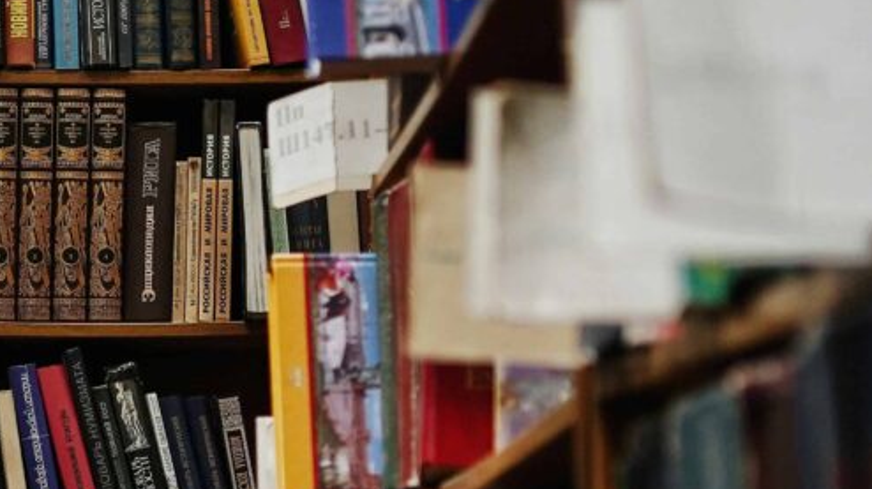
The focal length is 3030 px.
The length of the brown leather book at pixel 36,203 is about 0.21 m.
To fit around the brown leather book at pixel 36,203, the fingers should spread 0.03 m.
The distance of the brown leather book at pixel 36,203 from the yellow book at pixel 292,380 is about 0.68 m.
